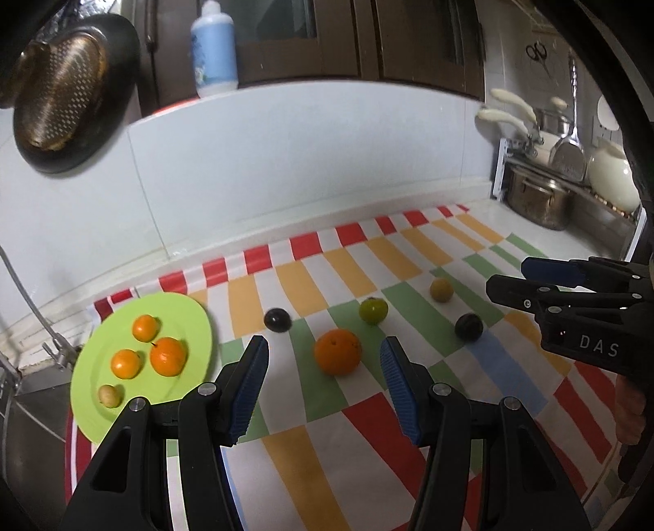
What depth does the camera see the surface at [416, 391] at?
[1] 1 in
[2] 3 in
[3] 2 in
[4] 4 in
2
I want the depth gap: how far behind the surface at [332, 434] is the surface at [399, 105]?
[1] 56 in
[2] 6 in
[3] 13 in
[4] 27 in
2
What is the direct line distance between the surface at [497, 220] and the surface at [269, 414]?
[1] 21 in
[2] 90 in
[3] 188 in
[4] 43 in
1
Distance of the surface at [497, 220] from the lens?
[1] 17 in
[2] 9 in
1
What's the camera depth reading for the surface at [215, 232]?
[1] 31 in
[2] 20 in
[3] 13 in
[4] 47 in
3
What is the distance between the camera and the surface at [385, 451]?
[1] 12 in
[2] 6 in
2
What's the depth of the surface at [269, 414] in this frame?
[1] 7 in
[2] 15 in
1
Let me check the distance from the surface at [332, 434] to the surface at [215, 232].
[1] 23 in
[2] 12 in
2
